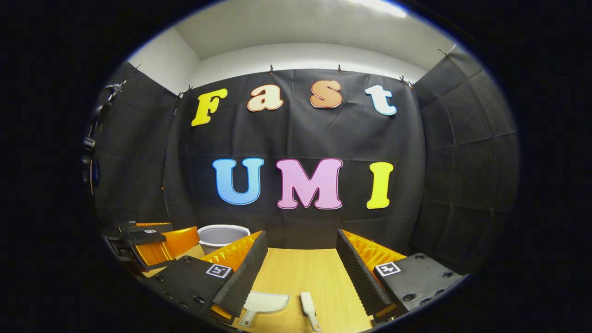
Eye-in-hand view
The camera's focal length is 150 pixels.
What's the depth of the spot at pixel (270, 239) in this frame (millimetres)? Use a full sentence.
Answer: The spot at pixel (270, 239) appears at a camera distance of 734 mm.
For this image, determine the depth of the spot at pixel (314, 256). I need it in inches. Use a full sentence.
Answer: The camera is separated from the spot at pixel (314, 256) by 26 in.
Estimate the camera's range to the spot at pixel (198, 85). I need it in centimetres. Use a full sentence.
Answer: The spot at pixel (198, 85) has a depth from the camera of 75 cm.
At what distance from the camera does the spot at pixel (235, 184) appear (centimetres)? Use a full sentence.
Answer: The range from the camera to the spot at pixel (235, 184) is 74 cm.
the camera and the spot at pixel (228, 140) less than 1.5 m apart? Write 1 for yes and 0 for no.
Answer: 1
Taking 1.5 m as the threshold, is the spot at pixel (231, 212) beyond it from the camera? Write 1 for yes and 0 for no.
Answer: 0
